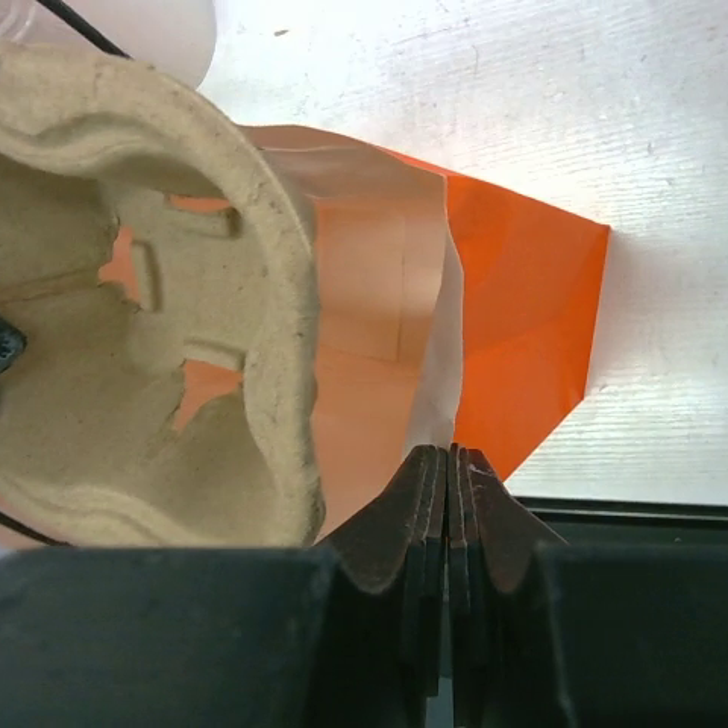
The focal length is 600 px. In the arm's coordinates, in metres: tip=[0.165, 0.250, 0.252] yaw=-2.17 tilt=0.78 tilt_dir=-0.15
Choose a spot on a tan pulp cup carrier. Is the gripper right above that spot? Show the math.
Tan pulp cup carrier: pixel (84, 140)
Spot straight below the gripper: (601, 328)
Error right in the picture ≈ -0.029 m
Error up in the picture ≈ 0.062 m
Picture right, in the arm's axes = (cos(yaw), sin(yaw)) = (cos(-2.17), sin(-2.17)) = (-0.564, -0.826)
Picture up, in the arm's axes = (-sin(yaw), cos(yaw)) = (0.826, -0.564)
Move = error right · picture right + error up · picture up = -0.029 · (-0.564, -0.826) + 0.062 · (0.826, -0.564) = (0.068, -0.011) m
Target = tip + move = (0.165, 0.250) + (0.068, -0.011) = (0.233, 0.239) m
Length of the move = √(0.068² + (-0.011)²) = 0.069 m
Lined up (within 0.02 m)? 0.069 ≥ 0.02, so no
